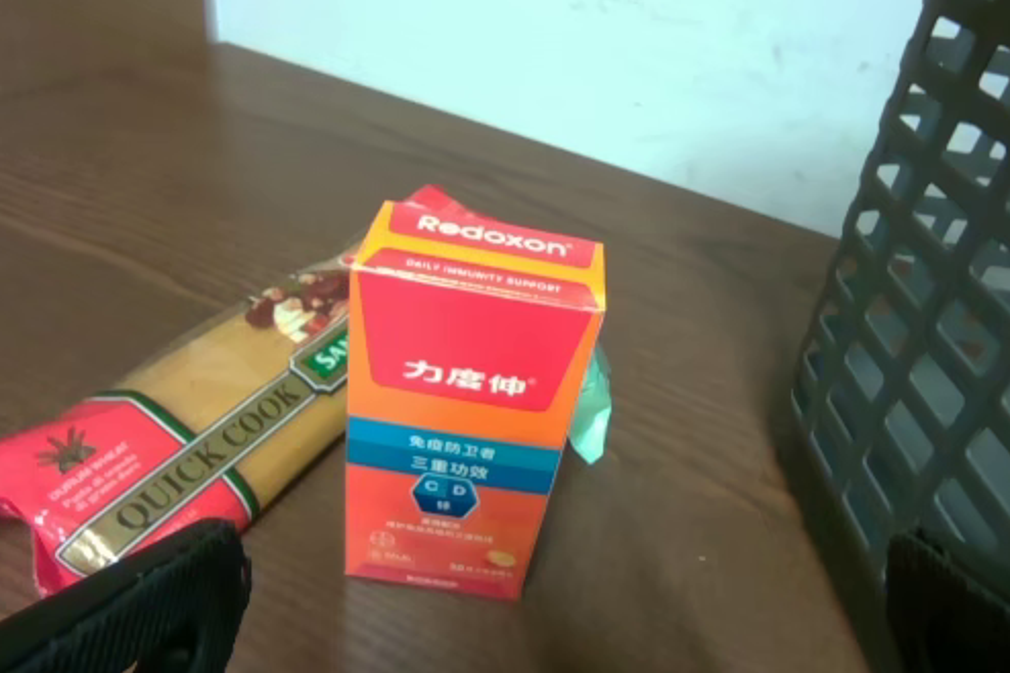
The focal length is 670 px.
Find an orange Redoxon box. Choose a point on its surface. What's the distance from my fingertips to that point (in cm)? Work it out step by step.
Where the fingertips would meet: at (559, 559), depth ≈ 9.5 cm
Orange Redoxon box: at (477, 295), depth ≈ 17.6 cm
Ahead = object depth - fingertip depth = 17.6 - 9.5 = 8.1 cm
Right of the fingertips ≈ -2.3 cm
Down from the fingertips ≈ -4.1 cm
Straight-line distance = √(ahead² + right² + down²) = √(8.1² + (-2.3)² + (-4.1)²) = 9.4 cm
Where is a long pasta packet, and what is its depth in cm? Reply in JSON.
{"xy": [187, 444], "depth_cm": 24.9}
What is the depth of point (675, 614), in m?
0.272
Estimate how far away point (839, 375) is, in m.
0.304
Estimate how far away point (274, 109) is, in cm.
57.8
